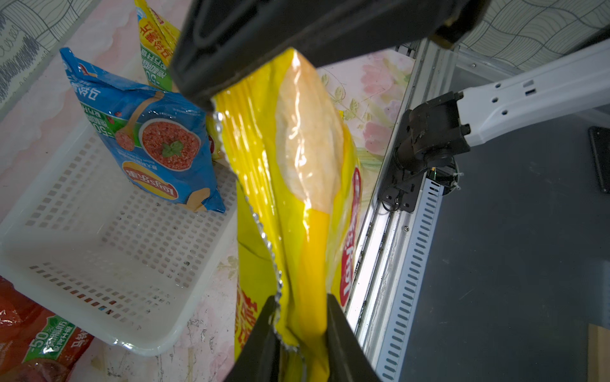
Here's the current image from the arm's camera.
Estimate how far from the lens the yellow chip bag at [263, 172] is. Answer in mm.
63
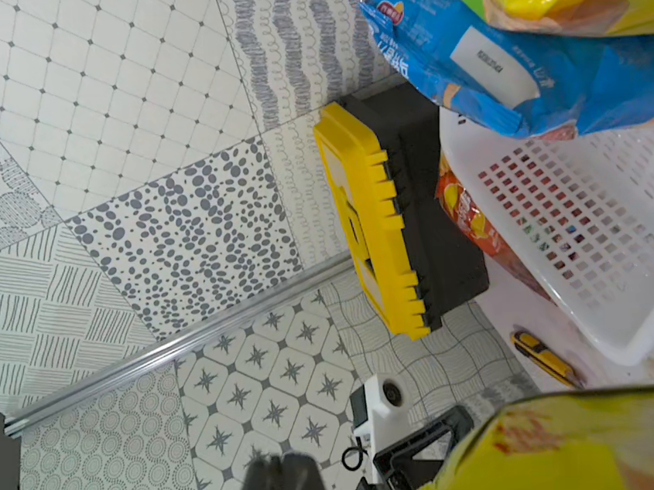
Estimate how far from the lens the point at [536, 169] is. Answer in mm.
540
